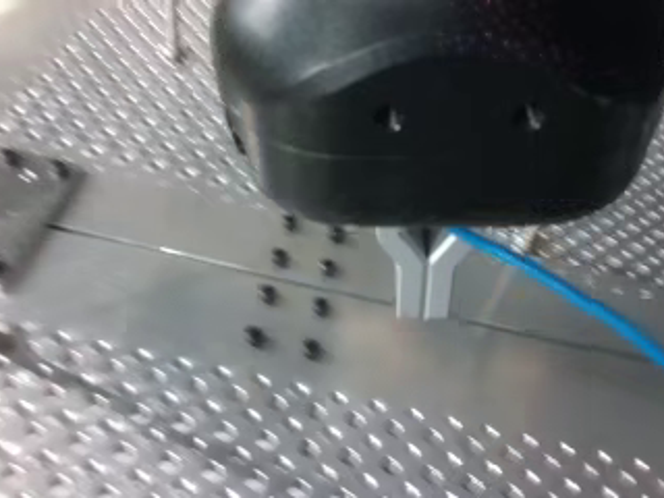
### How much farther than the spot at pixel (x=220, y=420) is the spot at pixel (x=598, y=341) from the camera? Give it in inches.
The spot at pixel (x=598, y=341) is 2.7in farther back.

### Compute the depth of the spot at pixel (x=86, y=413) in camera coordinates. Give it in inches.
It's roughly 11.8in from the lens.

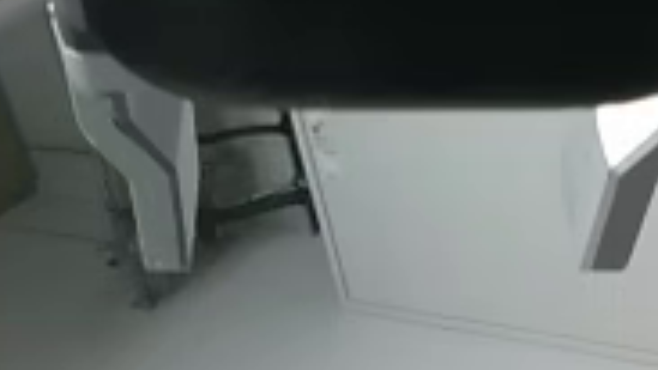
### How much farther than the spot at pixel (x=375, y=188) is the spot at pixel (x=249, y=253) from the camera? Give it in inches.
The spot at pixel (x=249, y=253) is 17.9in farther back.

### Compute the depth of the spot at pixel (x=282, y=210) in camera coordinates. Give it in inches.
It's roughly 86.9in from the lens.

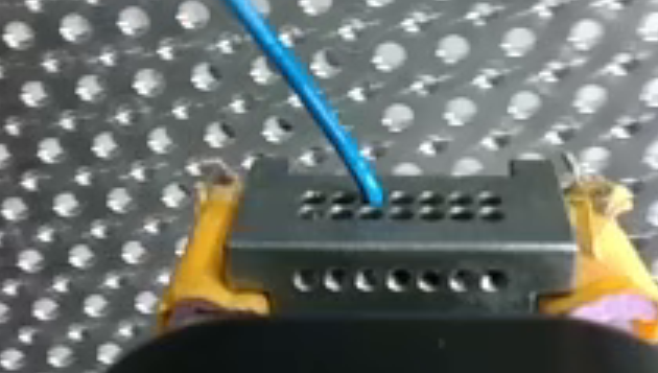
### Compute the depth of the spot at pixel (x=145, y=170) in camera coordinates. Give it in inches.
It's roughly 12.8in from the lens.

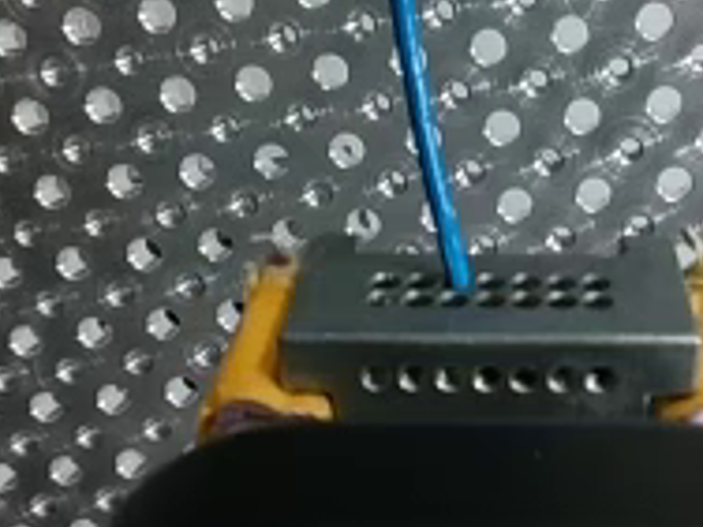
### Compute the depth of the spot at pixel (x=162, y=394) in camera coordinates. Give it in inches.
It's roughly 12.5in from the lens.

